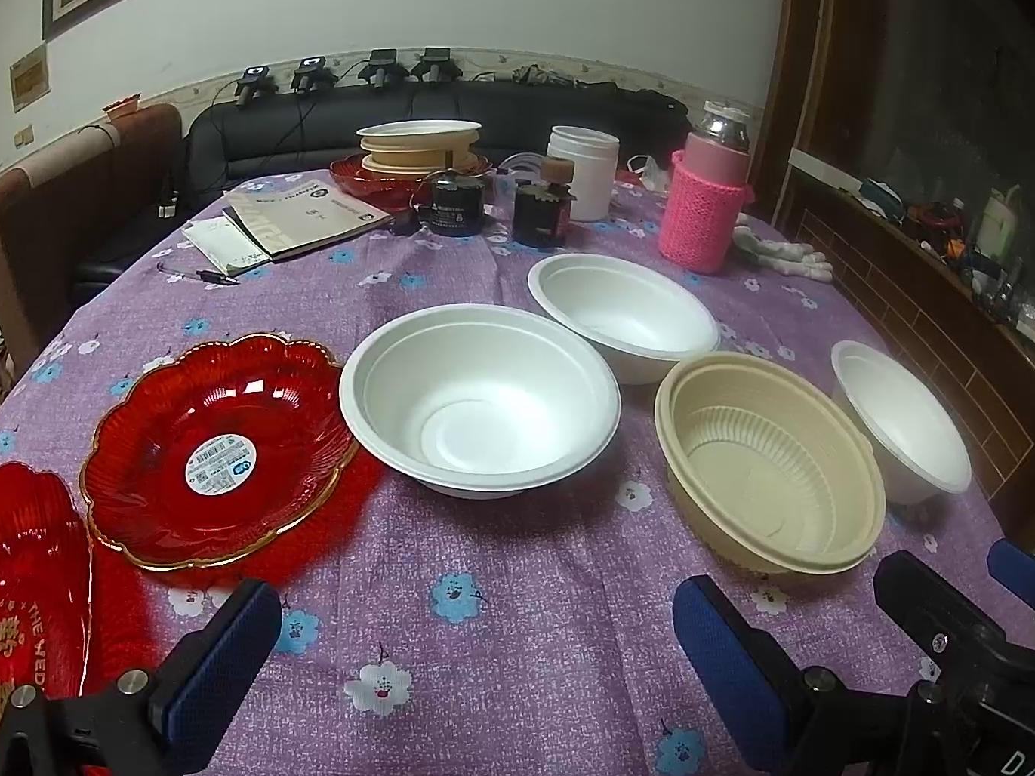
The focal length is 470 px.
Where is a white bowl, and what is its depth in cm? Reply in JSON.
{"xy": [480, 401], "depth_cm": 25.2}
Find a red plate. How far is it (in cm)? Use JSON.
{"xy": [232, 441], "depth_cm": 23.4}
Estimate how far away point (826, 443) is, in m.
0.221
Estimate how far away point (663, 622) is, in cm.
18.3
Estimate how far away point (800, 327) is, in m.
0.370
